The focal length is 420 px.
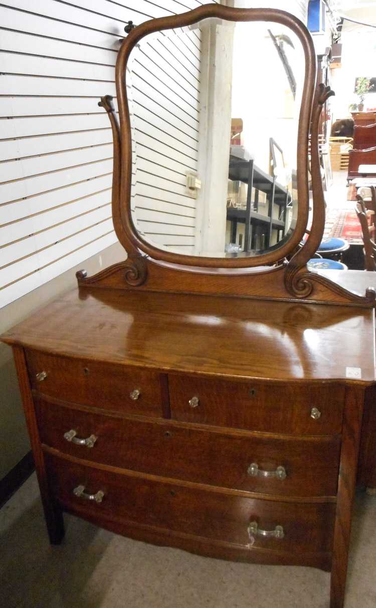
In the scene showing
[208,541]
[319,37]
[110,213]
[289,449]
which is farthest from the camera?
[319,37]

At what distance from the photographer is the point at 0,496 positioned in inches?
65.4

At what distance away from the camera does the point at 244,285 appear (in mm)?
1389

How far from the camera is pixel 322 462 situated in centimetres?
110

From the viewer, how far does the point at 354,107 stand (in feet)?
34.4

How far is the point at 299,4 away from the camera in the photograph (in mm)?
4547

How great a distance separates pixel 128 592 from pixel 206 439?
0.67 meters

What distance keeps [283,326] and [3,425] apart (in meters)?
1.14

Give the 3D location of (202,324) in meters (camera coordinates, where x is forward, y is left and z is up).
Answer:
(1.25, -0.04, -0.06)

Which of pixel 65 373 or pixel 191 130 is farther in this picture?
pixel 191 130

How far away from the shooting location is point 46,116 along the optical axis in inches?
62.1

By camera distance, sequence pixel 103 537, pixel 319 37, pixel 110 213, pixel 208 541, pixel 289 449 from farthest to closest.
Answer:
pixel 319 37, pixel 110 213, pixel 103 537, pixel 208 541, pixel 289 449

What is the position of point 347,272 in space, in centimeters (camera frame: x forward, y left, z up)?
(168, -65, 13)

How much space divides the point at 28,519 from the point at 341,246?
251 cm

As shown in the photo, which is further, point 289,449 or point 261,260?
point 261,260

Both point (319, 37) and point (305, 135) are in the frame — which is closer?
point (305, 135)

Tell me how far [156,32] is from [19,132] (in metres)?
0.58

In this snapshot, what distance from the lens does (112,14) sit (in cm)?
177

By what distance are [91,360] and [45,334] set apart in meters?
0.22

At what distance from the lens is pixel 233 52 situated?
4.39 feet

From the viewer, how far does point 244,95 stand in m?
1.37

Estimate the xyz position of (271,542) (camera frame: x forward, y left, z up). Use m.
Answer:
(1.24, -0.25, -0.71)

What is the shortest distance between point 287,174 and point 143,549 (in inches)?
55.2
